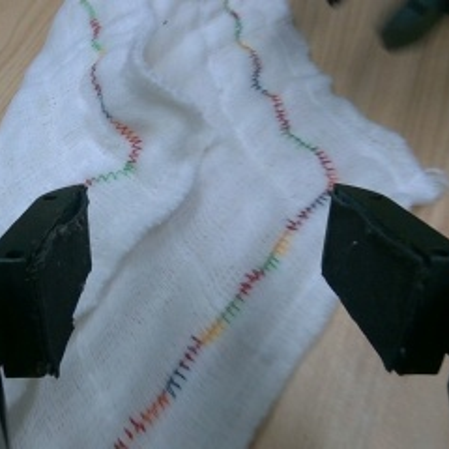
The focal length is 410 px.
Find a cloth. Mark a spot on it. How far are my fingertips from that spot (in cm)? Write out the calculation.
Where the fingertips would meet: at (217, 232), depth ~ 11.2 cm
Cloth: at (174, 109), depth ~ 16.7 cm
Forward = object depth - fingertip depth = 16.7 - 11.2 = 5.5 cm
Right of the fingertips ~ -1.3 cm
Down from the fingertips ~ -4.9 cm
Total distance = sqrt(forward**2 + right**2 + down**2) = sqrt(5.5**2 + (-1.3)**2 + (-4.9)**2) = 7.5 cm
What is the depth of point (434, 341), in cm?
7.5
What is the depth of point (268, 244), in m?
0.15
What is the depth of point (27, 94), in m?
0.18
